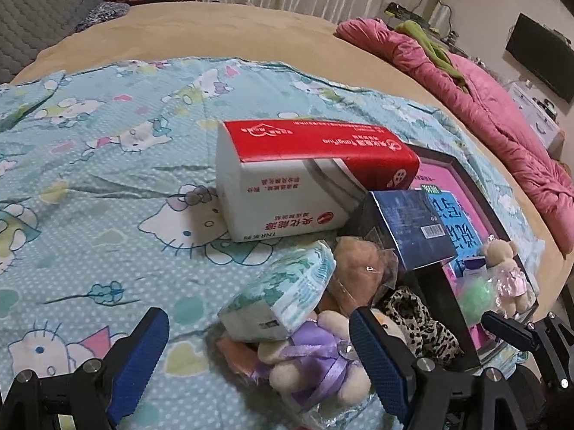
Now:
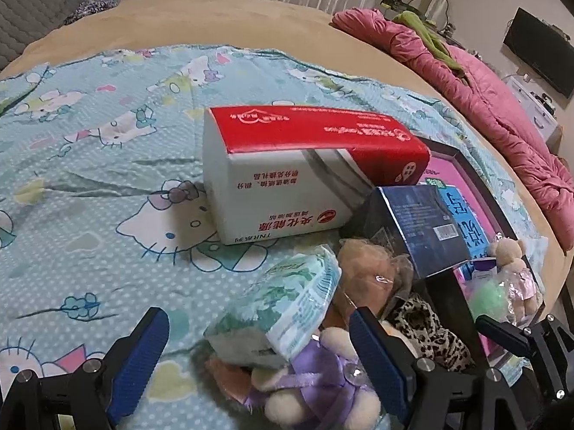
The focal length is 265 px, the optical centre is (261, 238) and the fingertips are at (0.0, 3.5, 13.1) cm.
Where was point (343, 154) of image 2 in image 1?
[338, 163]
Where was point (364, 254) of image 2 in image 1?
[356, 249]
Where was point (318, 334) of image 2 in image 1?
[315, 317]
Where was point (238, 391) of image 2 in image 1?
[245, 365]
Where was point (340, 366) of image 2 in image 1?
[335, 343]
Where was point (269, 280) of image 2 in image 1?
[274, 269]
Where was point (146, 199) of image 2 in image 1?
[165, 201]
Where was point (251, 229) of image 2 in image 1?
[258, 228]
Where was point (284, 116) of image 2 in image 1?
[288, 130]
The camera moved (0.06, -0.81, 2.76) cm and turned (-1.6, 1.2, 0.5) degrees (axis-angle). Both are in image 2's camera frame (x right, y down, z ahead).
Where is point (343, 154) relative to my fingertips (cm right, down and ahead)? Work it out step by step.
In image 1: (338, 163)
Lens distortion: small
Corrected for the turn = (338, 163) rotated by (1.6, -1.2, -0.5) degrees = (332, 155)
Disparity in x = 332 - 343 = -11 px
Pixels from centre = 332 - 261 = 71 px
Depth = (focal length * move right - pixels from centre * move ahead) / disparity = (265 * 0.06 - 71 * 2.76) / (-11) = (15.9 - 195.96) / (-11) = -180.06 / (-11) = 16.4 cm
Right of the camera ≈ 5.5 cm
Down from the camera ≈ -5.6 cm
Offset = (right, down, depth) - fingertips = (5.5, -5.6, 16.4) - (0.0, 3.5, 13.1) = (5.5, -9.1, 3.3) cm
Between the fingers? no
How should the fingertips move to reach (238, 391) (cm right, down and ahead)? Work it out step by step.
In image 1: (245, 365)
Lens distortion: too large to triangulate
Depth by eye ≈ 12.9 cm
Right of the camera ≈ -1.3 cm
Down from the camera ≈ 8.4 cm
Offset = (right, down, depth) - fingertips = (-1.3, 8.4, 12.9) - (0.0, 3.5, 13.1) = (-1.3, 4.9, -0.2) cm
Between the fingers? no
